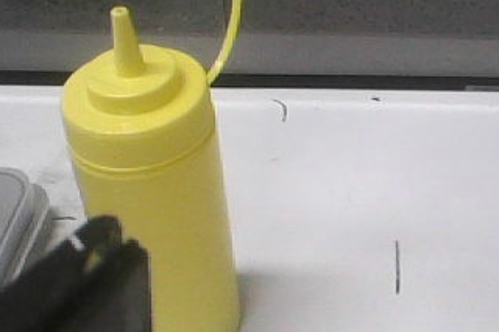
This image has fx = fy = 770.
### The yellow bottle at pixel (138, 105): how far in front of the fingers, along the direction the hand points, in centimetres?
17.9 centimetres

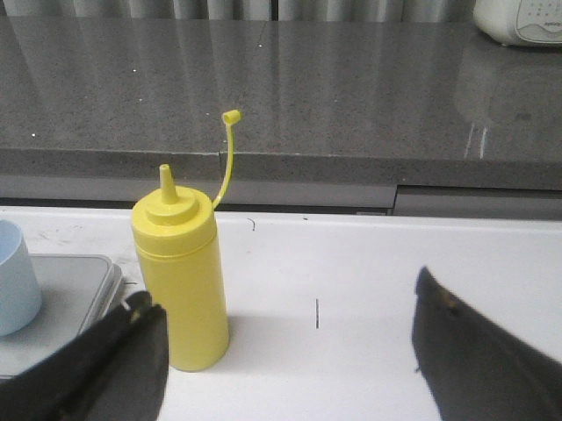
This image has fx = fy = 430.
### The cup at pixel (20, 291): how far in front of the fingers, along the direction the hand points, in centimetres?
21.0 centimetres

